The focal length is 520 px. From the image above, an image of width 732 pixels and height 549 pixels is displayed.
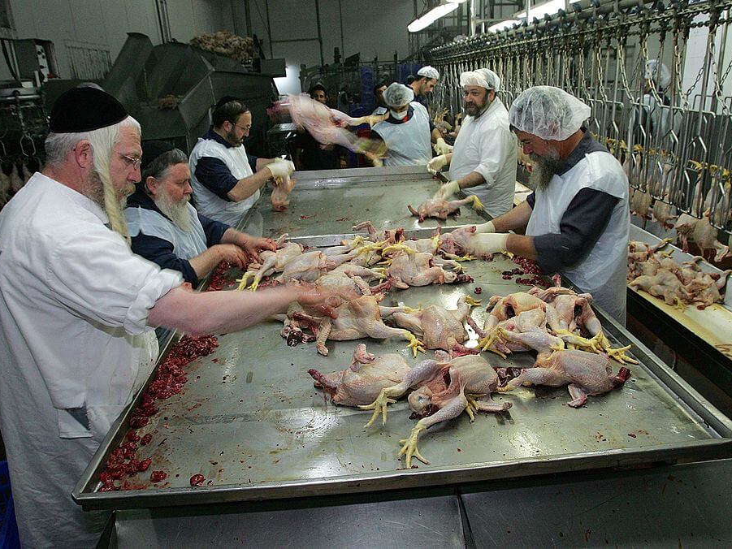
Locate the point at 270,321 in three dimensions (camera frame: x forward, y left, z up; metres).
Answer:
(2.74, 0.51, -0.25)

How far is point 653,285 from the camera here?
13.5 feet

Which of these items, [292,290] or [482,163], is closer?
[292,290]

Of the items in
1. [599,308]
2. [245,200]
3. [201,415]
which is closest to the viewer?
[201,415]

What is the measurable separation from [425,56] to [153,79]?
642 centimetres

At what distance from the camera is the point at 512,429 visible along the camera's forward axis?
6.17 feet

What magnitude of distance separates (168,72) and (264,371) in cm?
747

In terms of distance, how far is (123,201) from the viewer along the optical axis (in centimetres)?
216

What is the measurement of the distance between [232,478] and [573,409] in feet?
4.16

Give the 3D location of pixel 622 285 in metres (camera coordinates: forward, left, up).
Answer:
(3.12, -1.55, -0.07)

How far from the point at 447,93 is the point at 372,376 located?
961 centimetres

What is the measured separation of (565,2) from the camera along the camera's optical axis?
17.1 feet

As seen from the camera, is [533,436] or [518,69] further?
[518,69]

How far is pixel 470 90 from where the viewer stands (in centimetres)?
519

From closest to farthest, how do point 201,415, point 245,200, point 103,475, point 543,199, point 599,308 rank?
point 103,475 → point 201,415 → point 599,308 → point 543,199 → point 245,200

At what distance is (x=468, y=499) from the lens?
5.98 feet

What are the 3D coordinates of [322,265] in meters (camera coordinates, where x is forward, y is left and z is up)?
(3.25, 0.27, 0.05)

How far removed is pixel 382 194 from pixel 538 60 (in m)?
2.33

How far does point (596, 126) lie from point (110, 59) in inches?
400

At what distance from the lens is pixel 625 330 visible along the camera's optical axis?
2413 millimetres

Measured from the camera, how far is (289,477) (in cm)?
171

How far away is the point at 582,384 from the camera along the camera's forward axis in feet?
6.66

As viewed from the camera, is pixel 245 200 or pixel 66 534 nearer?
pixel 66 534
